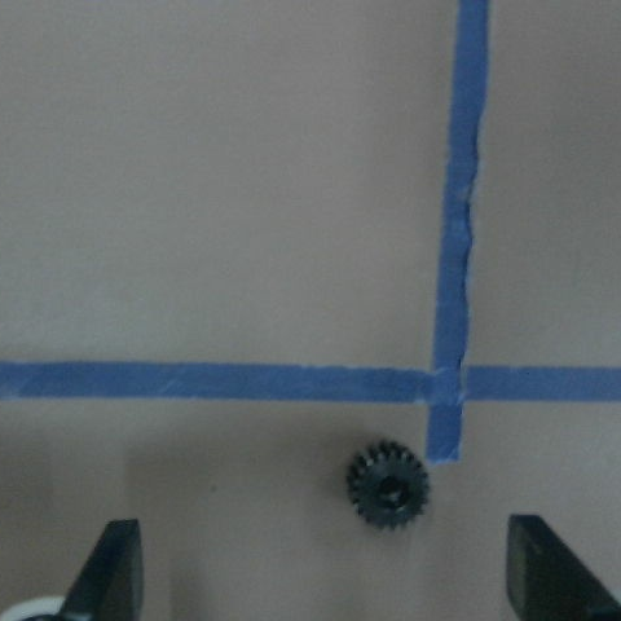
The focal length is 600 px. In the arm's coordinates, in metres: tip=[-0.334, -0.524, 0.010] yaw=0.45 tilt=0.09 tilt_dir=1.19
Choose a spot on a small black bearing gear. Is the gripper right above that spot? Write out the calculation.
Small black bearing gear: at (387, 479)
Going straight down, the gripper lands at: (315, 511)
Gap right in the image ≈ 0.020 m
Gap up in the image ≈ 0.010 m
Image right, in the arm's axes = (cos(yaw), sin(yaw)) = (cos(0.45), sin(0.45)) = (0.900, 0.435)
Image up, in the arm's axes = (-sin(yaw), cos(yaw)) = (-0.435, 0.900)
Move = gap right × image right + gap up × image up = 0.020 × (0.900, 0.435) + 0.010 × (-0.435, 0.900) = (0.014, 0.018) m
Goal = tip + move = (-0.334, -0.524) + (0.014, 0.018) = (-0.320, -0.506) m
Length of the move = √(0.014² + 0.018²) = 0.023 m
Lined up (within 0.02 m)? 0.023 ≥ 0.02, so no
